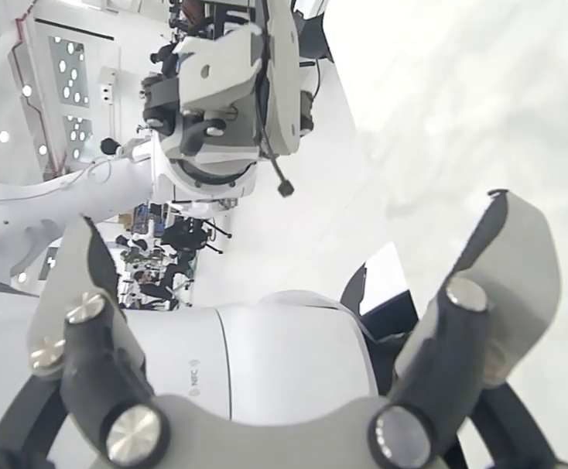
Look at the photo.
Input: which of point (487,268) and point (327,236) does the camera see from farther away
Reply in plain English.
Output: Looks like point (327,236).
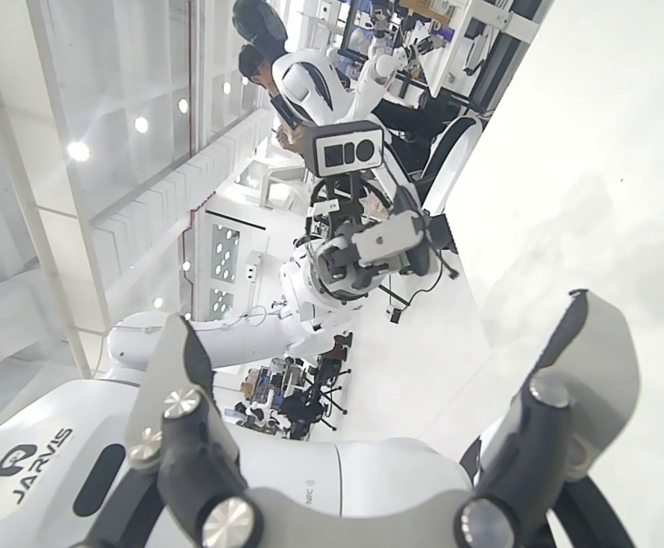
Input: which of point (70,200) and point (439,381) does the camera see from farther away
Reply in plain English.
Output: Looks like point (70,200).
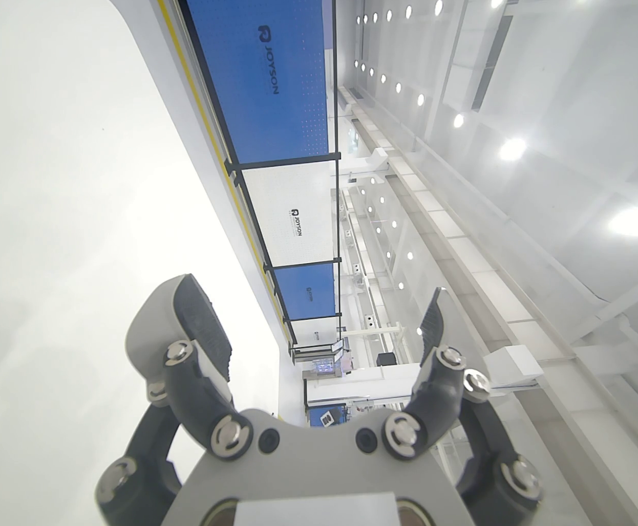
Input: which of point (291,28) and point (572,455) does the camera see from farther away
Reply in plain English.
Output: Looks like point (572,455).
